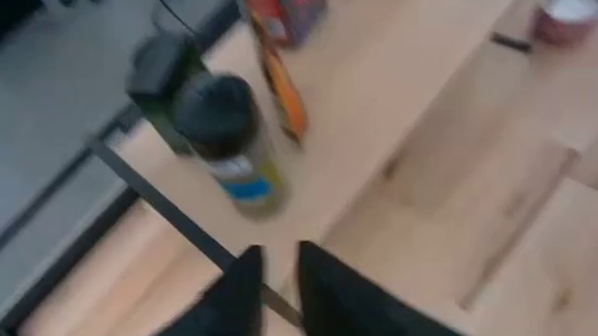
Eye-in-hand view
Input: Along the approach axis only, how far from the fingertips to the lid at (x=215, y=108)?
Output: 11.9cm.
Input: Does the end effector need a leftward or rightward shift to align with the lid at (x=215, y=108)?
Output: Left.
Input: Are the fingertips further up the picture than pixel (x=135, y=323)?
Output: Yes.
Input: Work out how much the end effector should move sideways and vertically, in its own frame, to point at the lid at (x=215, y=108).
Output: 2.4cm left / 2.6cm up.
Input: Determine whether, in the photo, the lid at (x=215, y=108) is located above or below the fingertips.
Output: Above.
